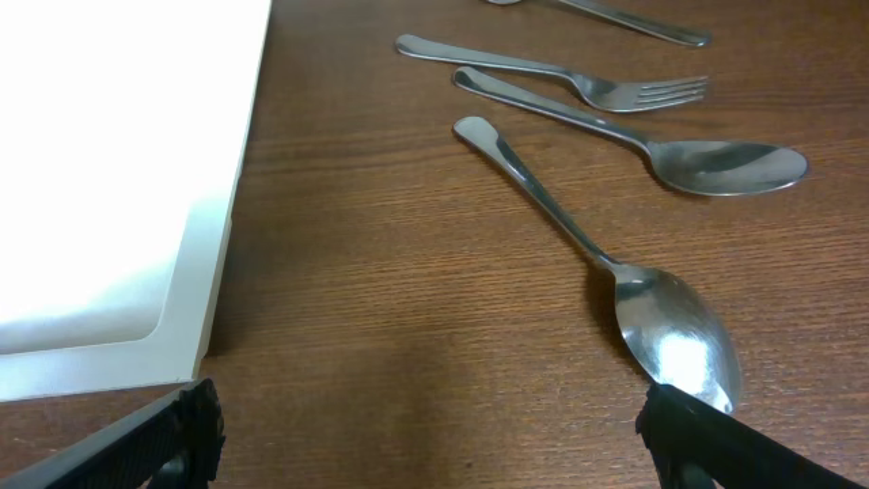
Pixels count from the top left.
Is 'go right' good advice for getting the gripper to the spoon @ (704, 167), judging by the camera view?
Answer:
Yes.
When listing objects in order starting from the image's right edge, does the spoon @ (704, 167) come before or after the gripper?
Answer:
Before.
